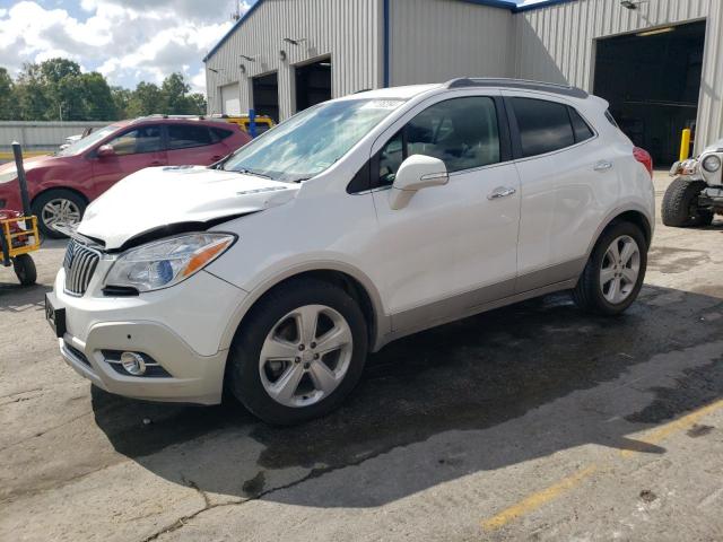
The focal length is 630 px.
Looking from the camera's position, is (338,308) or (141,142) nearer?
(338,308)

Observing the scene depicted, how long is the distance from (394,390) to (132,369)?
5.01 feet

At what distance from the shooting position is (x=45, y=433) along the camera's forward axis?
3.34 meters

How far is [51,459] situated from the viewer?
3088 millimetres

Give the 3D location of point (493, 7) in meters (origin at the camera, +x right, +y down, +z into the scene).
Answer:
(4.05, -8.12, 19.45)

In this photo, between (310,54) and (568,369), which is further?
(310,54)

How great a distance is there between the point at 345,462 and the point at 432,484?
1.43 feet

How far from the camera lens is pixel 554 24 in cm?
1864

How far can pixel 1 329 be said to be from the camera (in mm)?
5090

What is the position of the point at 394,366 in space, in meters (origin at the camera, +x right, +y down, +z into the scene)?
(0.22, 0.63, 4.16)

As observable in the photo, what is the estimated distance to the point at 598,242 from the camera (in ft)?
15.5

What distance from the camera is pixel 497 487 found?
277 centimetres

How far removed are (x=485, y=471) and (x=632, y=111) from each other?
96.1ft

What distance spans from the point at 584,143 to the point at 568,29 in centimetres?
1550

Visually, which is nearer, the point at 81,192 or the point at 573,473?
the point at 573,473

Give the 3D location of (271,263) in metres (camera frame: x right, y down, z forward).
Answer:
(-0.43, -0.04, 3.03)

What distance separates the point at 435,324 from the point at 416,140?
3.66 feet

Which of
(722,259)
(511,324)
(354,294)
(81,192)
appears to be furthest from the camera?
(81,192)

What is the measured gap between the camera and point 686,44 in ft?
93.4

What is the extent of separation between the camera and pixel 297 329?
323 cm

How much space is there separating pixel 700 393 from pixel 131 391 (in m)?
3.15

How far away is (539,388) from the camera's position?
149 inches

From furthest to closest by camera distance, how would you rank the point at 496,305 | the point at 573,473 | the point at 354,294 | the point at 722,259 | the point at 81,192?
the point at 81,192 > the point at 722,259 > the point at 496,305 > the point at 354,294 > the point at 573,473
